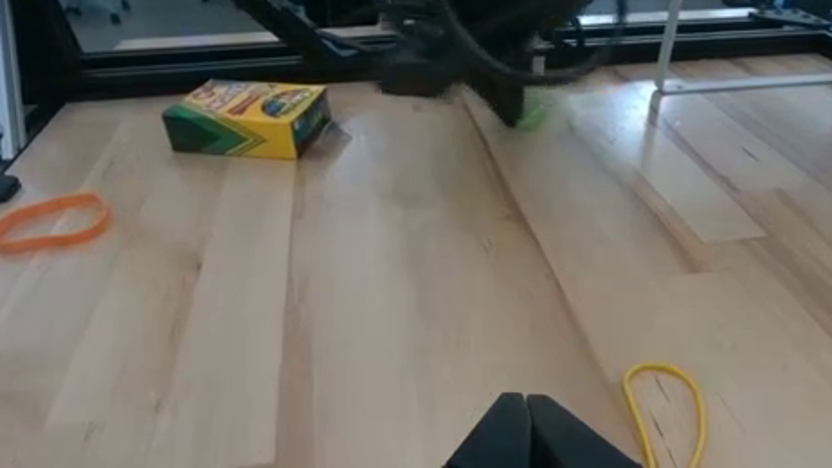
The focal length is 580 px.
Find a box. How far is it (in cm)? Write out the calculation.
Pixel: (240, 117)
Edge pixels: (163, 113), (326, 124)
Apparent size = √((326 − 163)² + (124 − 113)²) = 163 px
True size ≈ 11.2 cm
Depth = focal length × true size ÷ apparent size = 580 × 11.2 ÷ 163 = 39.9 cm
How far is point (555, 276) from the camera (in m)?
0.308
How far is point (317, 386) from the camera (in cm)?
24.8
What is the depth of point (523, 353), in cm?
26.4
